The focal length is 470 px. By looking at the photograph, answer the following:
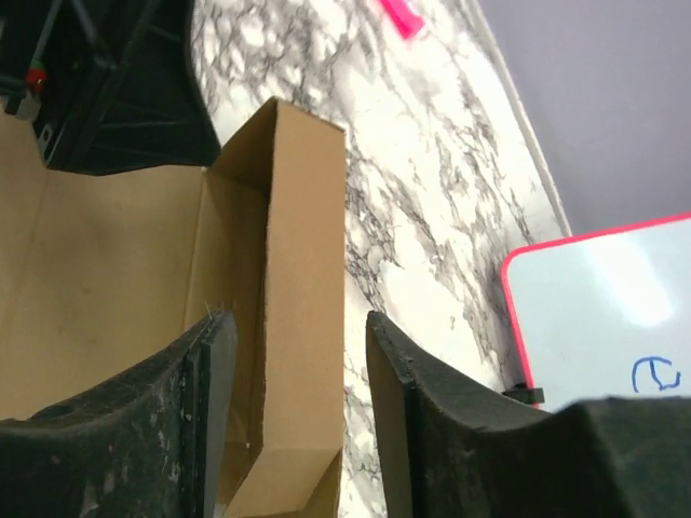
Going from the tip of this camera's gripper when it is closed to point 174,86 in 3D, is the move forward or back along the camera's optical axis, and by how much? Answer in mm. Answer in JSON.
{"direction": "forward", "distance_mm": 30}

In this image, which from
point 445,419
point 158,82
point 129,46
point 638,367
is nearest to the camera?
point 445,419

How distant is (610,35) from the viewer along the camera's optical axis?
53.2cm

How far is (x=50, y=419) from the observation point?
2.55 inches

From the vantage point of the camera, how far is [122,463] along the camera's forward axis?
6.1cm

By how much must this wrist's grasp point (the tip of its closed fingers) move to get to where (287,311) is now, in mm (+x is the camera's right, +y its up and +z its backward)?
(-12, -5, -68)

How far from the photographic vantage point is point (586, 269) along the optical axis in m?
0.44

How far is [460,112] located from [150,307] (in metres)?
0.40

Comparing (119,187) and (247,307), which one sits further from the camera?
(247,307)

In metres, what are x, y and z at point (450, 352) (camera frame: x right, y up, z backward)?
(0.091, -0.082, -0.417)

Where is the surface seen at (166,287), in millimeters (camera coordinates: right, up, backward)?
(-110, -18, -282)

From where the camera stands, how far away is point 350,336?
0.36 metres

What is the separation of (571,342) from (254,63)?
36.3 cm

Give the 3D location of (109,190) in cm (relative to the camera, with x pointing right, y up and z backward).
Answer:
(-14.4, 4.2, -27.5)

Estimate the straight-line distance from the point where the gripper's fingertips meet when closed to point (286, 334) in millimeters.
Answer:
66

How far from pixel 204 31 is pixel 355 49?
0.15 m

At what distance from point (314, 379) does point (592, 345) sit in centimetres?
31.3

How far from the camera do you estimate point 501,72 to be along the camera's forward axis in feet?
1.97

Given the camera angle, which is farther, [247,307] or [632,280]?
[632,280]

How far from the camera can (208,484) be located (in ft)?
0.35

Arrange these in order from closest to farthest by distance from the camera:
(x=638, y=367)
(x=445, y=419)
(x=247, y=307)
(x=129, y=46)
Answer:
(x=445, y=419) → (x=129, y=46) → (x=247, y=307) → (x=638, y=367)

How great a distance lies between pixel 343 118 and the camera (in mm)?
412

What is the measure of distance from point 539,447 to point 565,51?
25.18 inches

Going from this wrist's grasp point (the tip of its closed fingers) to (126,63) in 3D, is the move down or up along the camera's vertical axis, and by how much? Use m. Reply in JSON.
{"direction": "up", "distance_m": 0.082}

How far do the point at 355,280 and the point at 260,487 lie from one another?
197 mm

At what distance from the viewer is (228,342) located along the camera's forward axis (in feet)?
0.43

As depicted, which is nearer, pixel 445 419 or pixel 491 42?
pixel 445 419
